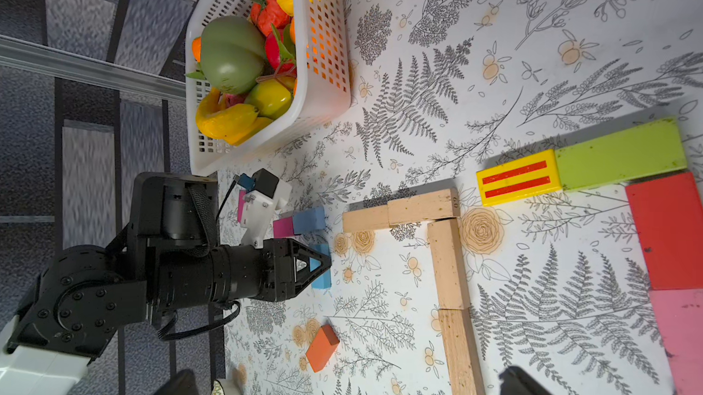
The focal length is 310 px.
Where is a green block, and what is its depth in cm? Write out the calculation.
Position in the image: (641, 152)
Edges: (615, 133), (625, 180)
Span in pixels = √((625 - 615)² + (180 - 133)²) = 48 px
Actual span ≈ 2.9 cm
Distance from the camera = focal length × actual span / span in pixels = 310 × 2.9 / 48 = 18.7 cm
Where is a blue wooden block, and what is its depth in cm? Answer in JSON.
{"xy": [309, 220], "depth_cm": 44.0}
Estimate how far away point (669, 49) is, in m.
0.190
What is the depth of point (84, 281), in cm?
24.4
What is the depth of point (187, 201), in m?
0.289
